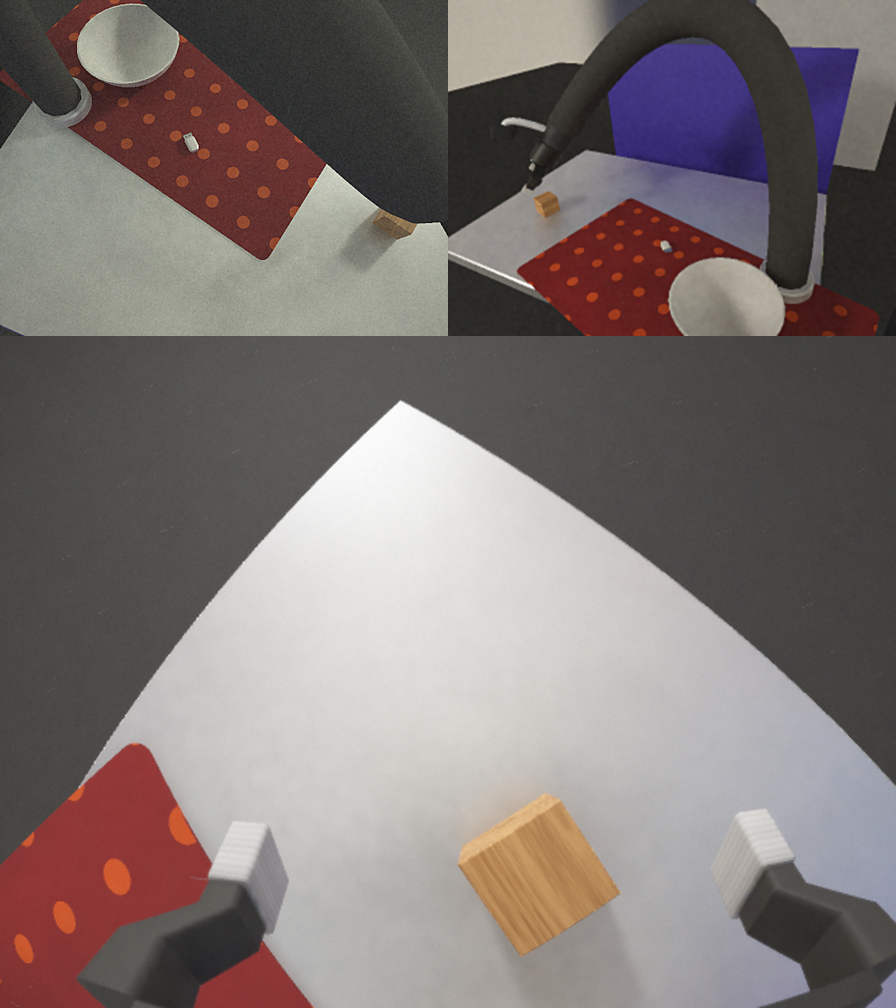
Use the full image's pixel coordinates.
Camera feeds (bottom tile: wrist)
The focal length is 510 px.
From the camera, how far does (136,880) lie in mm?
203

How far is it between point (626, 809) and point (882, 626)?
1.053m

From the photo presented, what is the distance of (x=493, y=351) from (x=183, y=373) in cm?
80.8

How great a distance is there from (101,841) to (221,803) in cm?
8.0

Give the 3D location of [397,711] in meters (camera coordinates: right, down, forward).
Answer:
(-0.021, 0.017, 0.212)

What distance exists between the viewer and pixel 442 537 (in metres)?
0.225

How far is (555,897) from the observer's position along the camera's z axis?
15.5 cm

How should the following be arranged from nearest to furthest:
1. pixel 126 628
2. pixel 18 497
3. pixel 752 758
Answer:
1. pixel 752 758
2. pixel 126 628
3. pixel 18 497

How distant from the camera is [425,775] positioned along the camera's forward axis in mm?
206

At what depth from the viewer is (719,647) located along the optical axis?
0.207 m

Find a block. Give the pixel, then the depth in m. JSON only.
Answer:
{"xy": [537, 873], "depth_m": 0.157}

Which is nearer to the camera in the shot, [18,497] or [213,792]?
[213,792]

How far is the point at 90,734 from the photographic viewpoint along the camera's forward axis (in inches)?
34.39

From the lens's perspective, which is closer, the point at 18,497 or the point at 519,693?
the point at 519,693

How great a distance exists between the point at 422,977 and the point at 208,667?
17.2cm

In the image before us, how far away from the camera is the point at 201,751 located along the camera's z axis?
0.704 feet

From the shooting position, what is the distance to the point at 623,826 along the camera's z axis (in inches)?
7.72

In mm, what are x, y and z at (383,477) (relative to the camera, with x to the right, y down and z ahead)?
(-31, -95, 233)
